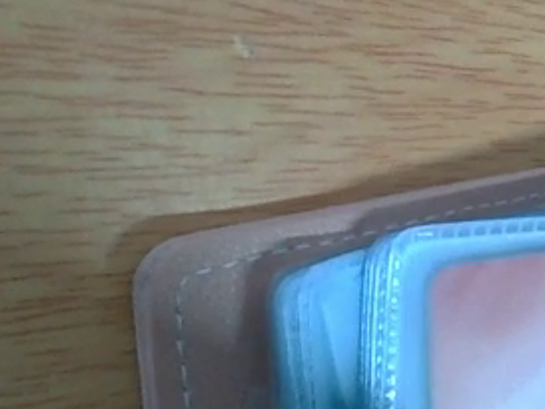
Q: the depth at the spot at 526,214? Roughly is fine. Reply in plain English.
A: The depth of the spot at 526,214 is 10cm.
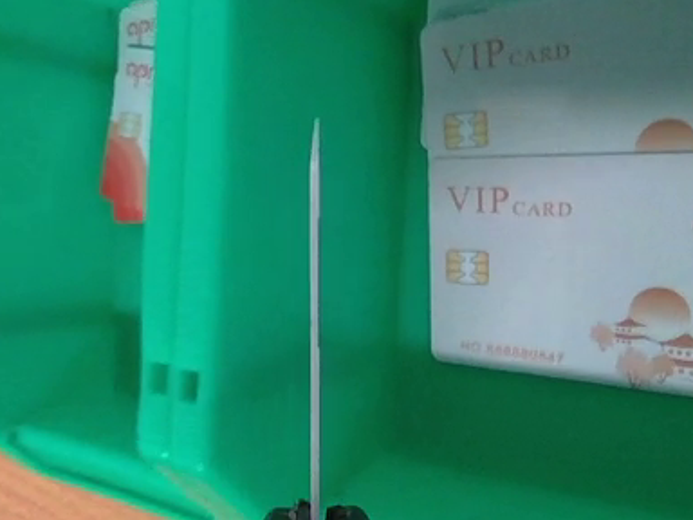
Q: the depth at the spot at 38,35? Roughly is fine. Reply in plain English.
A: The depth of the spot at 38,35 is 23cm.
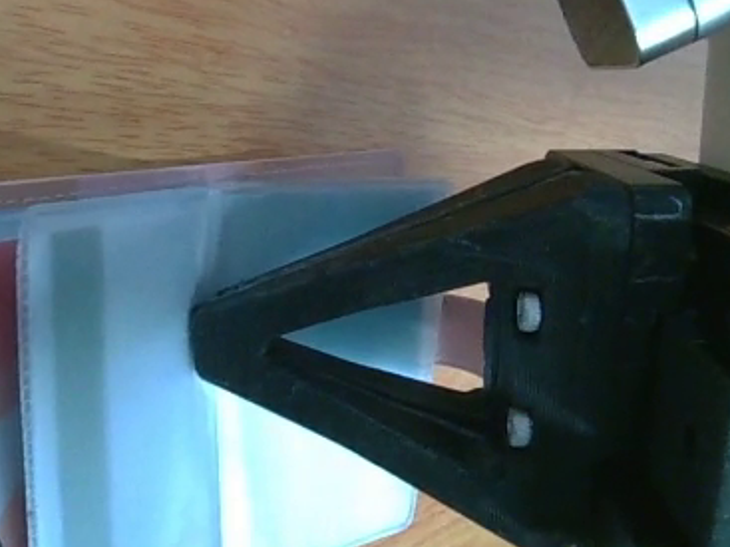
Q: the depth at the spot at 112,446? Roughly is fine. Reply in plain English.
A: The depth of the spot at 112,446 is 13cm.
